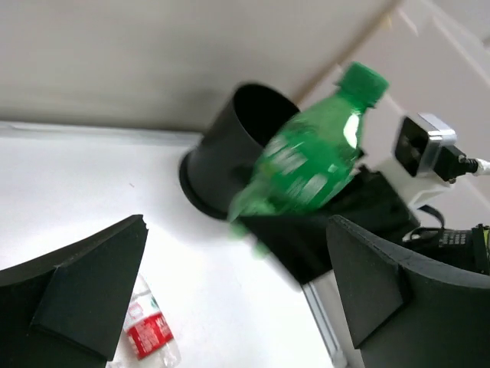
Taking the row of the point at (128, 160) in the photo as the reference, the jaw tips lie below it.
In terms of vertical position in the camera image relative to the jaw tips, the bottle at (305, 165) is further up.
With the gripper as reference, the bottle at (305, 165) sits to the right.
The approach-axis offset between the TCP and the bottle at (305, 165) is 2.5 inches.
